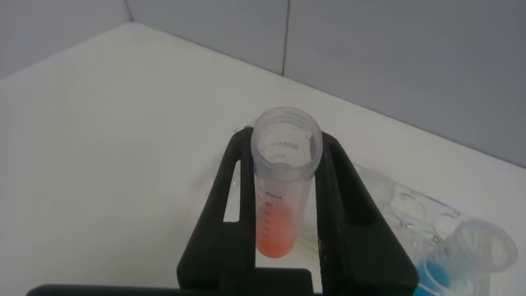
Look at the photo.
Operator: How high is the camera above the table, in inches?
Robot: It's 11.2 inches up.
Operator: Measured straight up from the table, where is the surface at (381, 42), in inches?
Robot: It's 4.2 inches up.
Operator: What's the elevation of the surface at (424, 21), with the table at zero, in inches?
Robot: It's 5.6 inches up.
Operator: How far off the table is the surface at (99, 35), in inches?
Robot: Its height is 0.7 inches.
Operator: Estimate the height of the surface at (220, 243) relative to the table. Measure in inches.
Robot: Its height is 8.3 inches.
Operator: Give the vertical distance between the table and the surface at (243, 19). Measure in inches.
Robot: It's 3.4 inches up.
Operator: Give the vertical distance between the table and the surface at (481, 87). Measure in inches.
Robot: It's 3.4 inches up.
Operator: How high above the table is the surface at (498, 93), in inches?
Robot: It's 3.3 inches up.
